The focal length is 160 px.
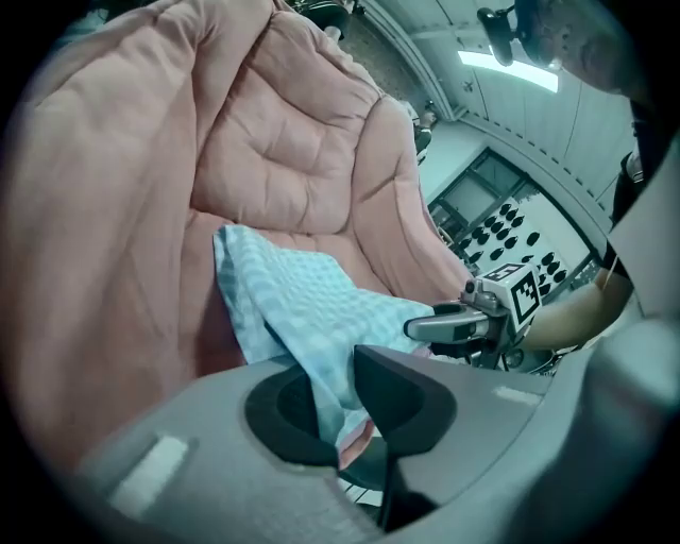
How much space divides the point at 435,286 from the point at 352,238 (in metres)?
0.234

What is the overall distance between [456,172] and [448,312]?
3.395 metres

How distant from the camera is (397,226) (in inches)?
14.35

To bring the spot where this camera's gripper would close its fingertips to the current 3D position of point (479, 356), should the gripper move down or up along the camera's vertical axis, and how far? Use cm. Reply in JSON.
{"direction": "down", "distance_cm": 7.5}

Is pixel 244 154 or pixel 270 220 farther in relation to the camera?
pixel 270 220

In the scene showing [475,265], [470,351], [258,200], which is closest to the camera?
[470,351]

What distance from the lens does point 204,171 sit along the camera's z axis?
171 mm

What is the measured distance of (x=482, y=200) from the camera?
216.1cm

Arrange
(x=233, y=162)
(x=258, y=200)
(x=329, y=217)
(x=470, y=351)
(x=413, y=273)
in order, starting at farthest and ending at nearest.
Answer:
(x=329, y=217) > (x=413, y=273) > (x=258, y=200) > (x=233, y=162) > (x=470, y=351)

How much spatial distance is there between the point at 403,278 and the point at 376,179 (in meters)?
0.285

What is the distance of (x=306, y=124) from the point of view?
0.295 m

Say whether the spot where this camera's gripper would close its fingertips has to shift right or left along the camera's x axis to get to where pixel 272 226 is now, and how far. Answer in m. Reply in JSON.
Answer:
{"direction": "left", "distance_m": 0.151}

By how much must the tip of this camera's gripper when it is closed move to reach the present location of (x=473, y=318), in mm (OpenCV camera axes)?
(150, 10, 49)

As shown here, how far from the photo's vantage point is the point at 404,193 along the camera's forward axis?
1.280 feet

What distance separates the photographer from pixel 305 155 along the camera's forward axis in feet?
1.050

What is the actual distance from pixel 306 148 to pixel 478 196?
3.286 meters

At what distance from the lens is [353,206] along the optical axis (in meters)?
0.436

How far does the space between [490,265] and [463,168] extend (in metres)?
1.839

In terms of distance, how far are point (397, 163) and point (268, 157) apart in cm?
34.5

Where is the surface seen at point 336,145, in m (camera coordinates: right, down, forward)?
(-0.017, -0.316, 0.359)

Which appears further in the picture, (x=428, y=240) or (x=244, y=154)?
(x=428, y=240)

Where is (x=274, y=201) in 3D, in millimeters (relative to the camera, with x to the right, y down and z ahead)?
(-134, -129, 290)

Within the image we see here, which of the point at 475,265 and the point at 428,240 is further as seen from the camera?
the point at 475,265

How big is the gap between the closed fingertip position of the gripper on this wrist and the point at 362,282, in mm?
245

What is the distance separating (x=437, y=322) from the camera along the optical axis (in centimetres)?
16.8

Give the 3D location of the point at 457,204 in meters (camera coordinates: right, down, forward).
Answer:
(2.124, -1.150, 2.504)

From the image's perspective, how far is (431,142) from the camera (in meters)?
2.588
